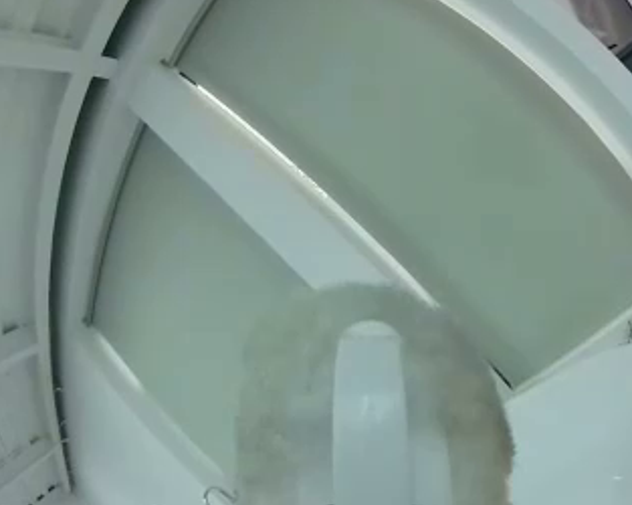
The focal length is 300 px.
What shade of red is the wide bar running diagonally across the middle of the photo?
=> The diagonal bar isn't red; it is white.
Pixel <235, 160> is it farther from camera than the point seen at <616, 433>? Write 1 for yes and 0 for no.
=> 1
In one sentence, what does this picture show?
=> A wide-angle view shows two smooth grey-green panels set in a white frame, with a blurry, arch-shaped object in the foreground at the bottom.
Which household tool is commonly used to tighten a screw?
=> A screwdriver
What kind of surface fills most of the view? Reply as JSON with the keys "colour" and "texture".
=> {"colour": "grey-green", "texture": "smooth"}
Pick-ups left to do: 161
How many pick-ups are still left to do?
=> 161 pick-ups
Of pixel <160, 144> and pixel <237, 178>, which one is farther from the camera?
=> pixel <160, 144>
